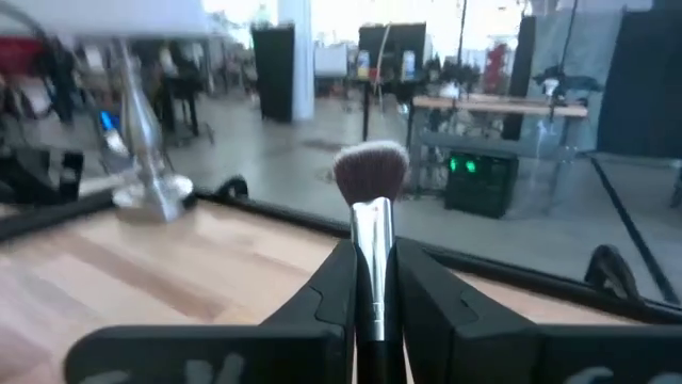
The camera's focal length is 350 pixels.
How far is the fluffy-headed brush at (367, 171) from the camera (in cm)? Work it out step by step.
Real size ≈ 2.3 cm
Edge pixels: (335, 175), (408, 168)
Size in pixels = sqrt((408 - 335)^2 + (175 - 168)^2) = 73 px
Depth = focal length * real size / size in pixels = 350 * 2.3 / 73 = 11.0 cm
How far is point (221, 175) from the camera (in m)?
3.465
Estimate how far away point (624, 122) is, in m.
4.052
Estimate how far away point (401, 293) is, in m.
0.090
